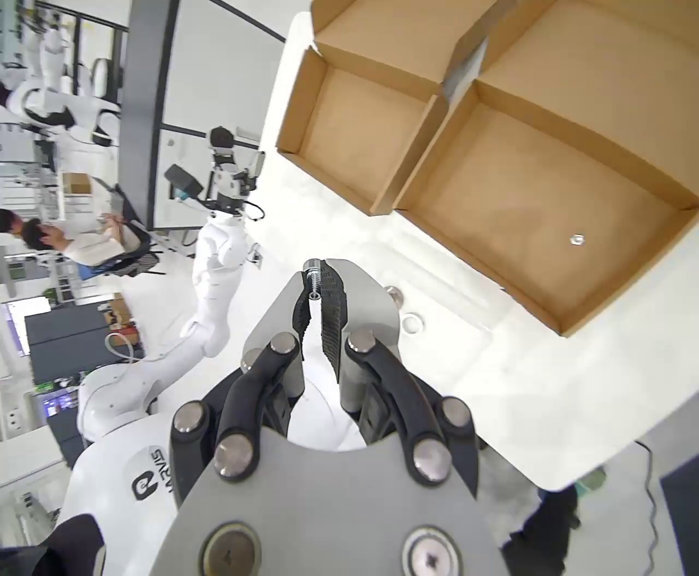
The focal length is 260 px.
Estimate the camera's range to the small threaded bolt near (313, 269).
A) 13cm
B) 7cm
A) 13cm
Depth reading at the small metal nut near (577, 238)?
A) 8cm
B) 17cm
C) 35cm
C) 35cm
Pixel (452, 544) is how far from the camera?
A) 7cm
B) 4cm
B) 4cm
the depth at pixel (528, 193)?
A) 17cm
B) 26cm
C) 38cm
C) 38cm
